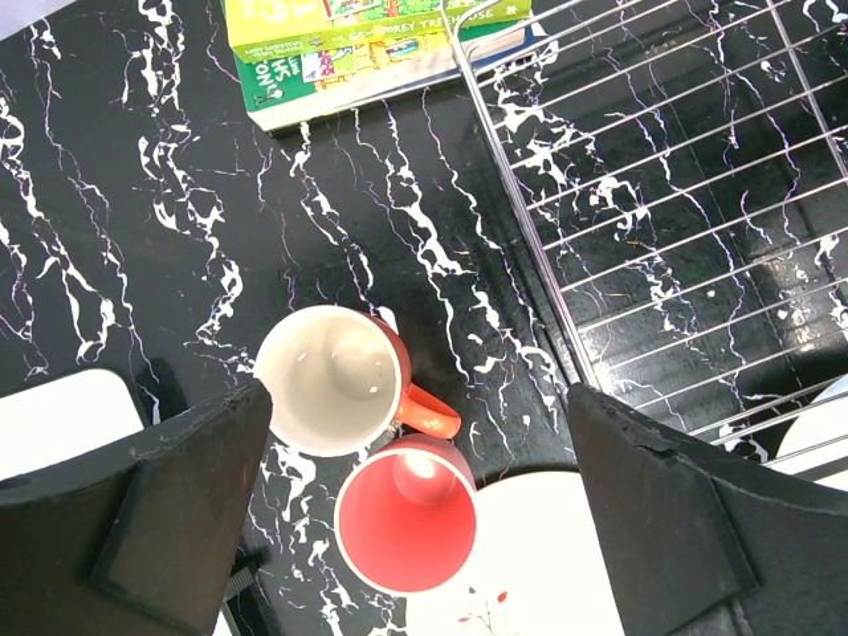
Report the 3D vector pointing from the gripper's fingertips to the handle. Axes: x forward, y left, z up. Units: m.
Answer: 0.139, 0.000, -0.029
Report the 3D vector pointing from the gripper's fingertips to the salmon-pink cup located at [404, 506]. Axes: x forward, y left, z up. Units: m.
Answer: 0.211, 0.013, -0.109
